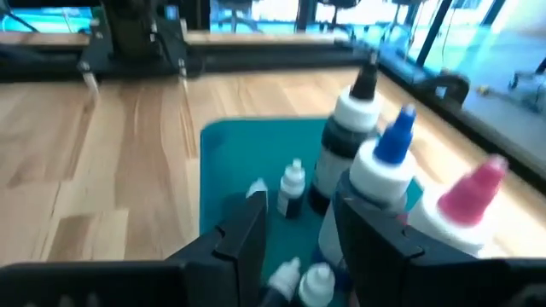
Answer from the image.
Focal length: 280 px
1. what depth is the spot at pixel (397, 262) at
6.1 centimeters
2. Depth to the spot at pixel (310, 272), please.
14.1 centimeters
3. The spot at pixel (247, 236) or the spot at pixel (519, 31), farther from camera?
The spot at pixel (519, 31)
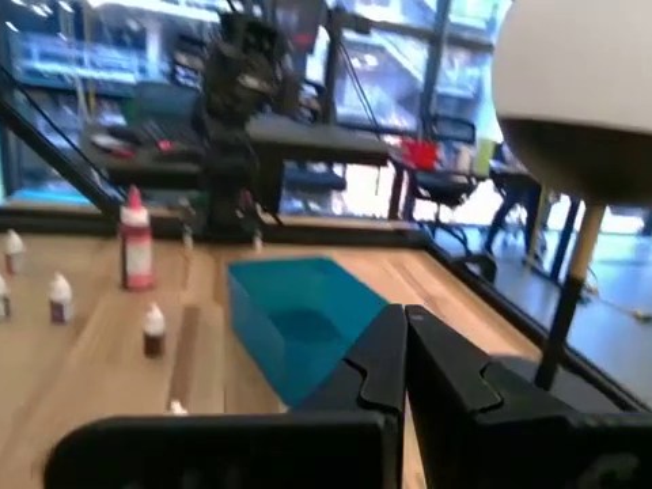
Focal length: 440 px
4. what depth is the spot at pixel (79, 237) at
68.4 centimeters
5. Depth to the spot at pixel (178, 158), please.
99.1 centimeters
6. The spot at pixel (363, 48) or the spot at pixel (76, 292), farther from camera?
The spot at pixel (363, 48)
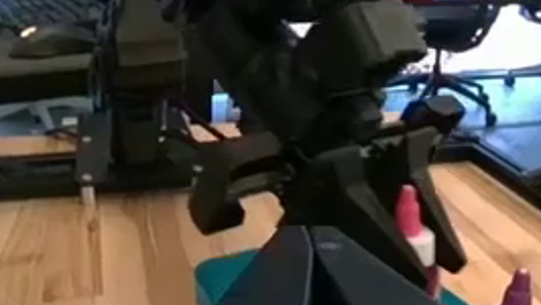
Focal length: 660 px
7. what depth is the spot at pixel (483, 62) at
372.7 centimeters
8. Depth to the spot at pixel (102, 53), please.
59.5 centimeters
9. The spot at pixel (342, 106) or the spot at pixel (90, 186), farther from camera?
The spot at pixel (90, 186)
